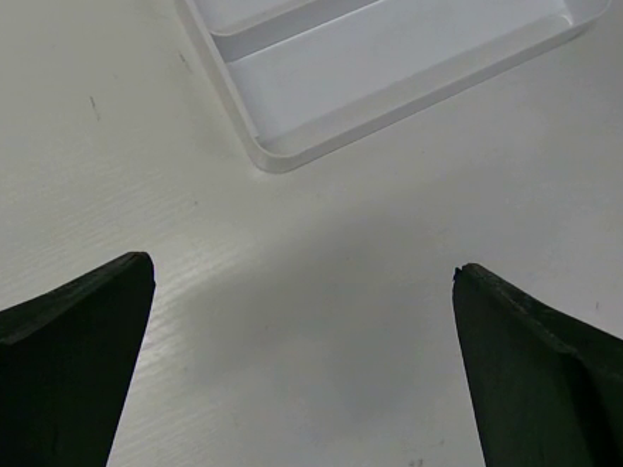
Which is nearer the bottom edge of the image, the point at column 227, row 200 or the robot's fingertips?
the robot's fingertips
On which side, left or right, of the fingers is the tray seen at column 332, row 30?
right
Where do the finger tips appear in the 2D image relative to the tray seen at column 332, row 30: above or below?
below
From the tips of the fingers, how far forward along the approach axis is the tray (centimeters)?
25.4 centimeters
